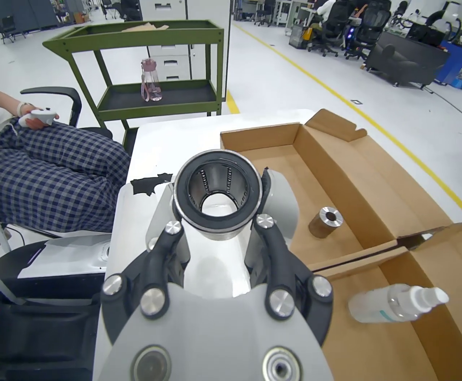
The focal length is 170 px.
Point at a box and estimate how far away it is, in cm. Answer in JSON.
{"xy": [331, 164], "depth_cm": 35.8}
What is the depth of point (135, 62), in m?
2.60
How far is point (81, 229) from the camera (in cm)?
52.6
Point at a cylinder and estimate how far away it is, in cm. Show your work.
Pixel: (329, 218)
Edge pixels: (311, 232), (338, 211)
Size in pixels = √((338 − 311)² + (232 − 211)²) = 34 px
Physical size ≈ 6.2 cm
Distance = focal length × physical size ÷ size in pixels = 170 × 6.2 ÷ 34 = 31.0 cm
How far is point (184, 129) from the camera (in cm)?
53.2
